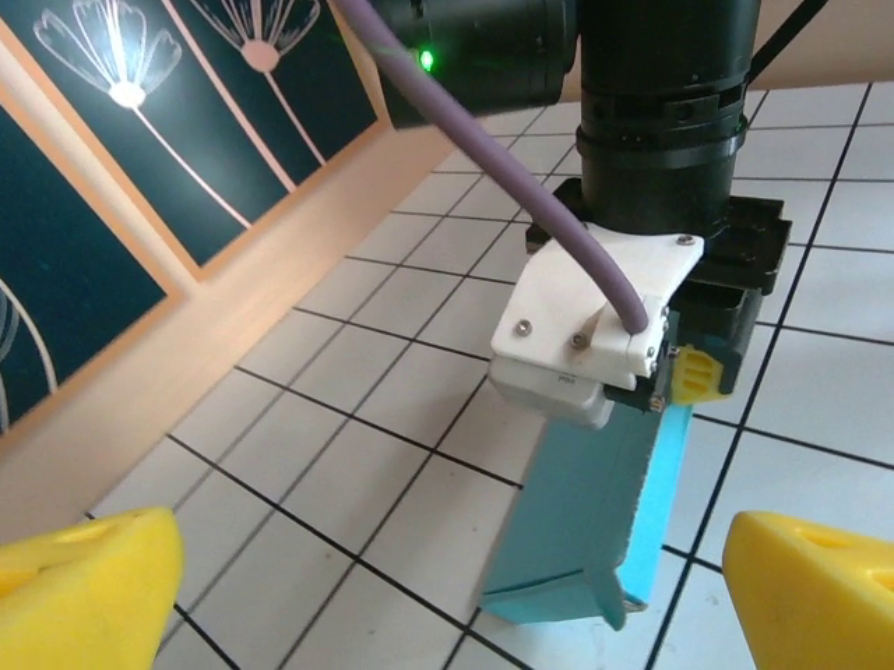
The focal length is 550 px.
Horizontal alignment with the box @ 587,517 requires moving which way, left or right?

Right

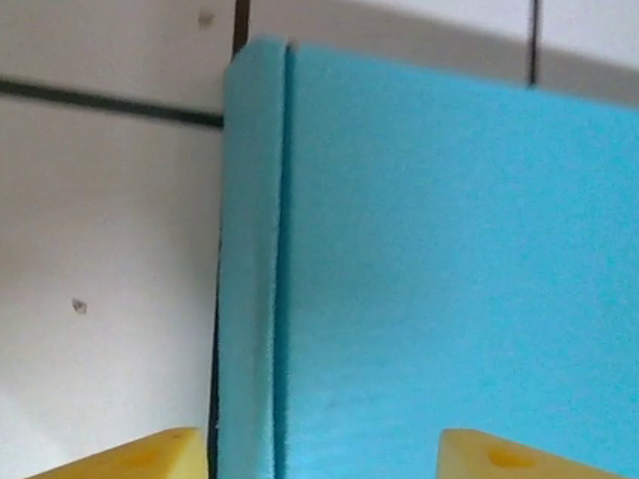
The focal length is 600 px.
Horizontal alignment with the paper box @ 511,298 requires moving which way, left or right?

Right

